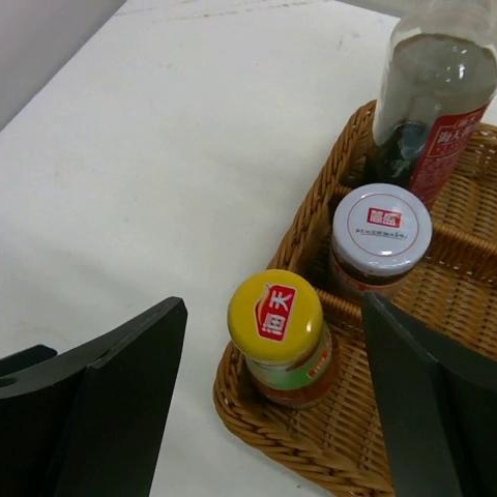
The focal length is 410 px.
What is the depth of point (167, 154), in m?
0.421
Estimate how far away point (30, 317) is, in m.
0.363
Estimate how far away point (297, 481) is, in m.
0.294
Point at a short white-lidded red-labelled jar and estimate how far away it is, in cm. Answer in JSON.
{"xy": [382, 225], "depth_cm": 25.6}
